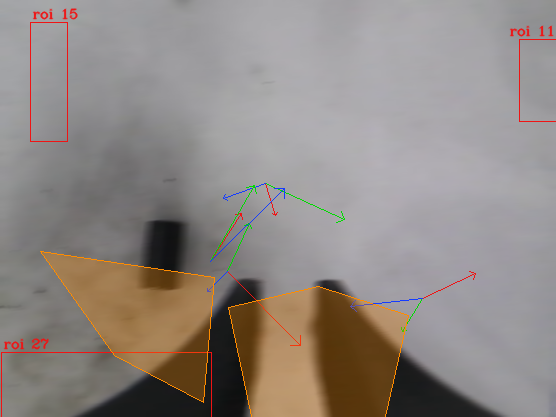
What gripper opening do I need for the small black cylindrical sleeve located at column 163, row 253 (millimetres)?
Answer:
19 millimeters.
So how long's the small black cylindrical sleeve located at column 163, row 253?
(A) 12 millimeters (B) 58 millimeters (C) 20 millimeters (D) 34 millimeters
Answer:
D
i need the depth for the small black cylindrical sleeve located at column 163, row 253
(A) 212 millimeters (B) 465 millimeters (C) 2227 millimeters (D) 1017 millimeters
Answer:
A
